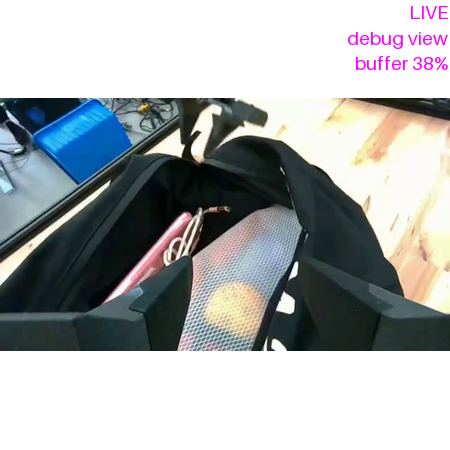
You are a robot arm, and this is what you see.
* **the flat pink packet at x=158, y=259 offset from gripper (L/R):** left by 85 mm
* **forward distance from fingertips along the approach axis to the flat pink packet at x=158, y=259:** 125 mm
